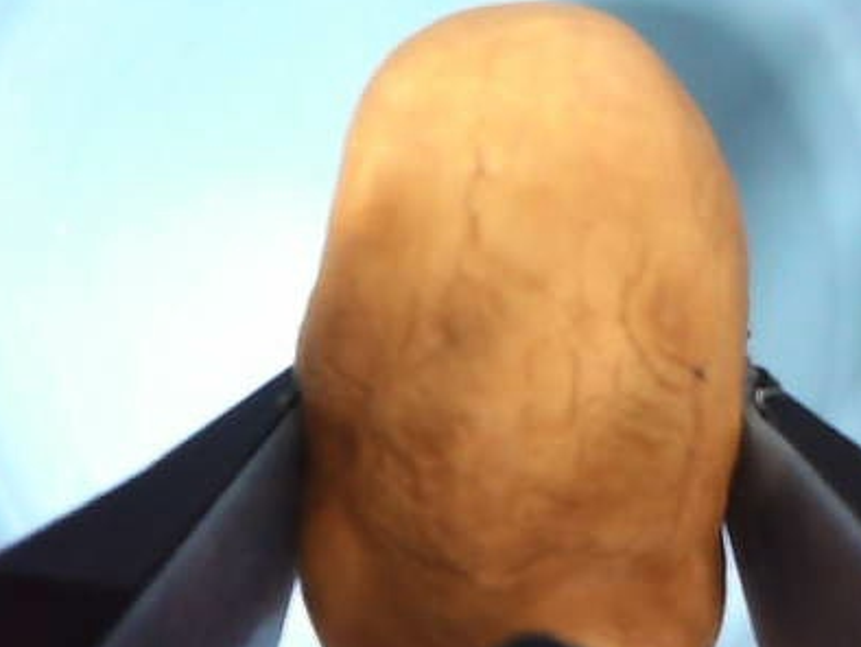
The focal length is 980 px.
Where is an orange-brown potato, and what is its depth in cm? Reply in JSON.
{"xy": [525, 335], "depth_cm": 9.3}
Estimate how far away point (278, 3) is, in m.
0.163
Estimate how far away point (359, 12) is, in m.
0.162
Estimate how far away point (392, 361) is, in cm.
9.6
